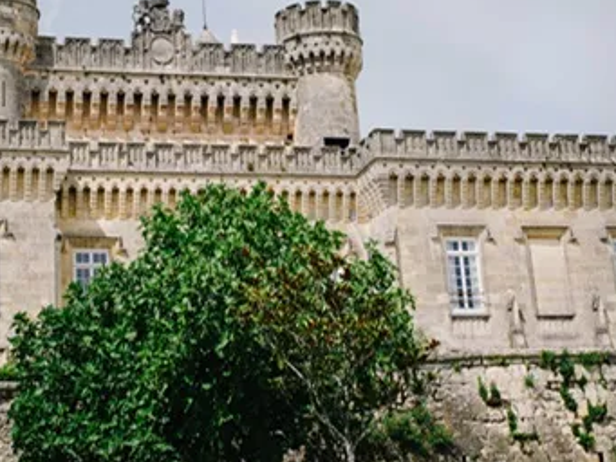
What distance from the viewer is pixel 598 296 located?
42361mm

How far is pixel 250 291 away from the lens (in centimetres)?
1935

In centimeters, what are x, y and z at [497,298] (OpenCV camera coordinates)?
(573, 205, 4143)

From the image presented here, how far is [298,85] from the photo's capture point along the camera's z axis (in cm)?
4775

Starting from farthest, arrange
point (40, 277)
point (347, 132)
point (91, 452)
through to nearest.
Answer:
1. point (347, 132)
2. point (40, 277)
3. point (91, 452)

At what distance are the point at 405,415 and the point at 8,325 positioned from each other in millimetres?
12962

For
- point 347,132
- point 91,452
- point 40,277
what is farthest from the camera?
point 347,132

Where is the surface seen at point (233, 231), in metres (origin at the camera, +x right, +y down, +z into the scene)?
(-1.42, 0.02, 25.63)

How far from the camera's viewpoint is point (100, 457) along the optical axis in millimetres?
25458

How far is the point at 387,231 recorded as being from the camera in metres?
41.1

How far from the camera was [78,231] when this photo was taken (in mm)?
39389

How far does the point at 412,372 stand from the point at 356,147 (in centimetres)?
2140

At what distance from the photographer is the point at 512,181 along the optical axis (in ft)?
140

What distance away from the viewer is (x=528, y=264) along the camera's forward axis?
1656 inches

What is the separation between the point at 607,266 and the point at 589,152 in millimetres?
3753

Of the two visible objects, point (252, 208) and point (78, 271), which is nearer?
point (252, 208)

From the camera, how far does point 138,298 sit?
26.2 metres

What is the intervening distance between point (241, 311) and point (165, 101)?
90.3ft

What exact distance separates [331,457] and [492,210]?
51.9 ft

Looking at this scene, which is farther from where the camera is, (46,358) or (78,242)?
(78,242)

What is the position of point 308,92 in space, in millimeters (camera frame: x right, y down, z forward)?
(-7, -4904, 47506)

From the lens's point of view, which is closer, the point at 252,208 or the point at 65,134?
the point at 252,208

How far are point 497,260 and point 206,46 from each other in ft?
44.5
